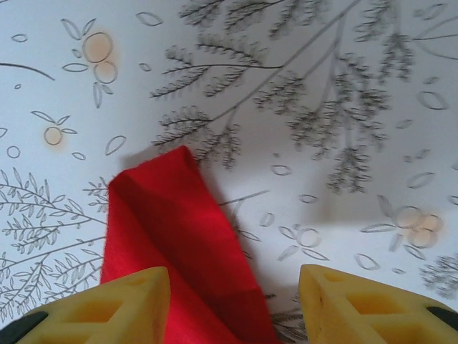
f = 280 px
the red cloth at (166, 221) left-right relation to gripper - Left.
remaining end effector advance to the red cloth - 3 cm.
